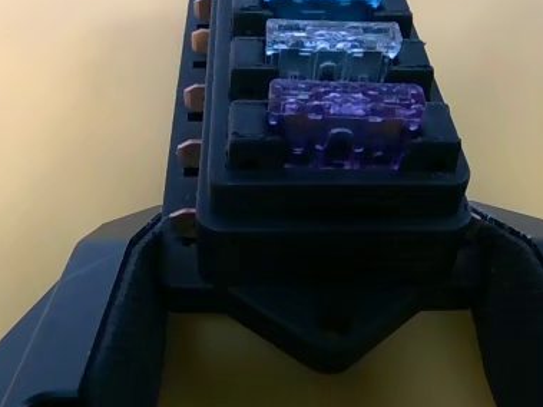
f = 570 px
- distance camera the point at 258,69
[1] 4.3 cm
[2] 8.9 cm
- 2
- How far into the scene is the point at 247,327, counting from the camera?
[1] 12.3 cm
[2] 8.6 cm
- 2
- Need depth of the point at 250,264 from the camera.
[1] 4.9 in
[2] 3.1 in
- 2
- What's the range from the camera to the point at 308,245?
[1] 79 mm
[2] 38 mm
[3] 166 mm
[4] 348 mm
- 1
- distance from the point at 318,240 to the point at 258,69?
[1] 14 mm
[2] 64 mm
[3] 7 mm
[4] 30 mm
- 4
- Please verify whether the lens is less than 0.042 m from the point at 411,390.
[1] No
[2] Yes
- 1
